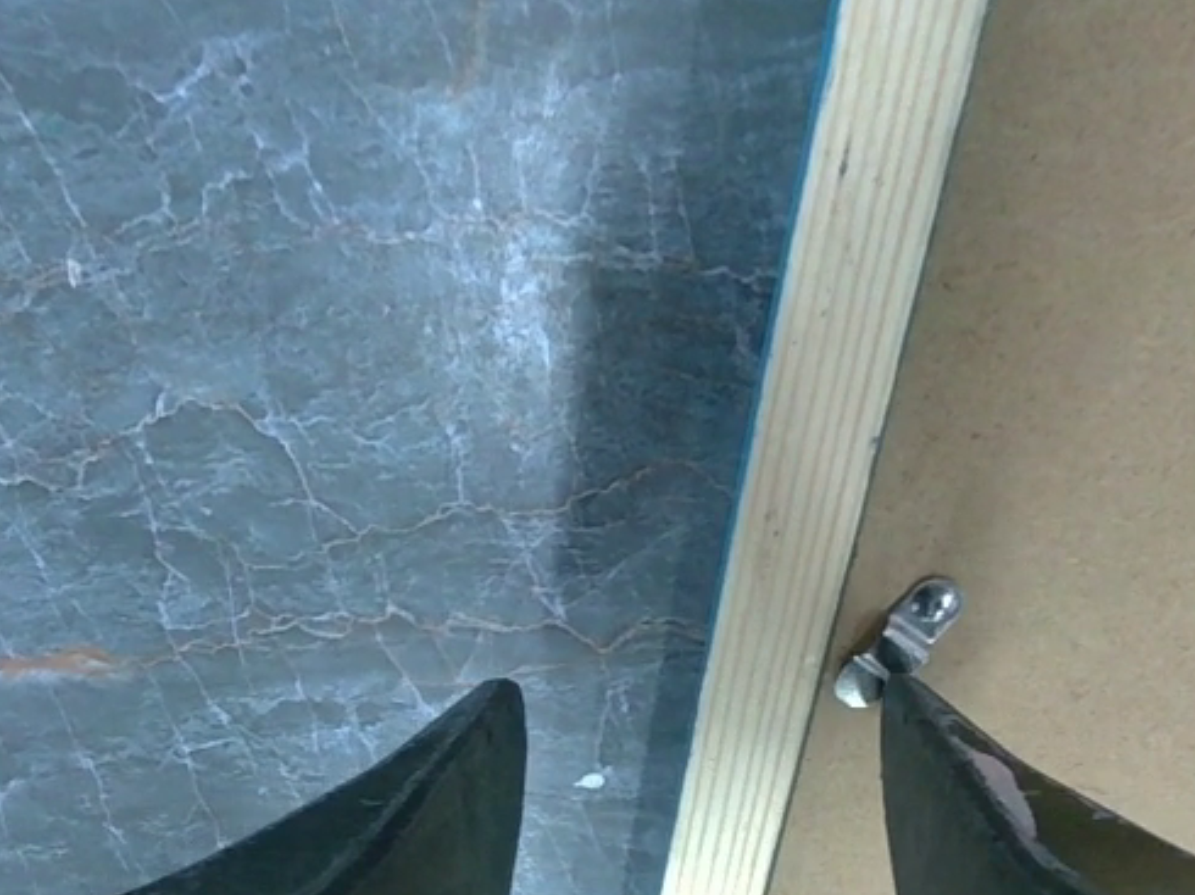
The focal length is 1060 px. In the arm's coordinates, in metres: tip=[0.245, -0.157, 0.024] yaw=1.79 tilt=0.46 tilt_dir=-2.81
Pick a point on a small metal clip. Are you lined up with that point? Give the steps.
Small metal clip: pixel (920, 618)
Where the gripper would land: (700, 682)
Gap right in the image ≈ 0.033 m
Gap up in the image ≈ 0.008 m
Image right, in the arm's axes = (cos(yaw), sin(yaw)) = (cos(1.79), sin(1.79)) = (-0.217, 0.976)
Image up, in the arm's axes = (-sin(yaw), cos(yaw)) = (-0.976, -0.217)
Move = gap right · image right + gap up · image up = 0.033 · (-0.217, 0.976) + 0.008 · (-0.976, -0.217) = (-0.015, 0.030) m
New position = tip + move = (0.245, -0.157) + (-0.015, 0.030) = (0.230, -0.127) m
Distance to move = √((-0.015)² + 0.030²) = 0.034 m
Lined up (within 0.02 m)? 0.034 ≥ 0.02, so no
